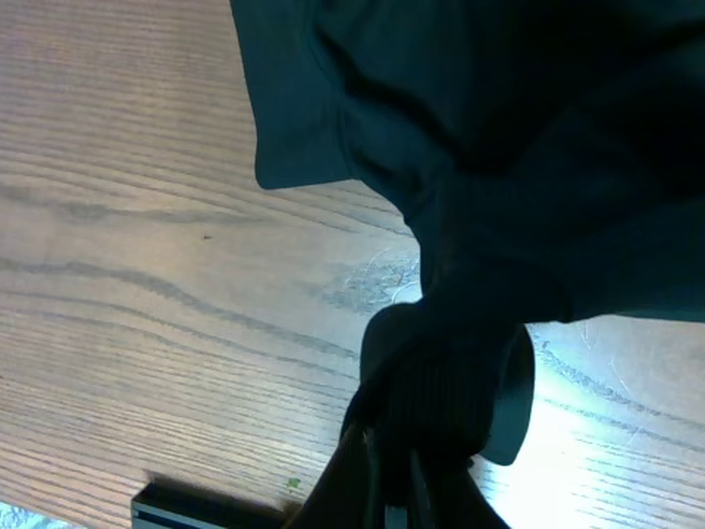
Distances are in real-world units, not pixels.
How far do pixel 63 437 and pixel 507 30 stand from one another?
411 millimetres

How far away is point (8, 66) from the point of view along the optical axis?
32.4 centimetres

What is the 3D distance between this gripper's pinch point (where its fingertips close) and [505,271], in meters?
0.144

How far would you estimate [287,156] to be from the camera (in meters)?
0.275

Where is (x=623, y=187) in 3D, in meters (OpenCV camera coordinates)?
(0.128, -0.036, 0.213)

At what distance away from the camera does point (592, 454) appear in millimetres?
260

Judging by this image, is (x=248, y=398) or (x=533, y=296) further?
(x=248, y=398)

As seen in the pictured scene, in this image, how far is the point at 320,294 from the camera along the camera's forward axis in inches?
11.46

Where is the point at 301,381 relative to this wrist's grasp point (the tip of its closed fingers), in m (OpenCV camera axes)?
(-0.039, 0.040, 0.213)

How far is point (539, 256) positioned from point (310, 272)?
0.438ft

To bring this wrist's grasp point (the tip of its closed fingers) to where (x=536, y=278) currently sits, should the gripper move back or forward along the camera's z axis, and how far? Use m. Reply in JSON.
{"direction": "forward", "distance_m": 0.127}

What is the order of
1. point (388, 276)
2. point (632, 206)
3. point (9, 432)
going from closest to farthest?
point (632, 206)
point (388, 276)
point (9, 432)

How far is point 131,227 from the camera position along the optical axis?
1.055 feet

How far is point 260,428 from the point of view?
0.324 metres

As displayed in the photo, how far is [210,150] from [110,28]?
0.094 meters

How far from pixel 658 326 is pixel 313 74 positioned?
0.744 feet

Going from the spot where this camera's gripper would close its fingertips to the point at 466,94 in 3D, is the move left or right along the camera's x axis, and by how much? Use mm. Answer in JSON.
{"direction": "right", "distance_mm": 49}

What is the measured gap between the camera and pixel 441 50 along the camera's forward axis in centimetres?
23.3

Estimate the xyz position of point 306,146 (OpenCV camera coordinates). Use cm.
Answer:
(-2.5, -6.6, 26.9)

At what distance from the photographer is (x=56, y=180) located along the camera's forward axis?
331 mm

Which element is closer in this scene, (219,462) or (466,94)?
(466,94)

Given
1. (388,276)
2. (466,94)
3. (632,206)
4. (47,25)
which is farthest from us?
(47,25)

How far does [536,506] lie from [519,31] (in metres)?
0.265

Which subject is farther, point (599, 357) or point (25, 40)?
point (25, 40)

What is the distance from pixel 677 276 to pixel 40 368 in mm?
420

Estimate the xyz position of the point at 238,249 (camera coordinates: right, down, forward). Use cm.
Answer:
(-6.9, -1.0, 30.2)

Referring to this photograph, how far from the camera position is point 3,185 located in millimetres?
345
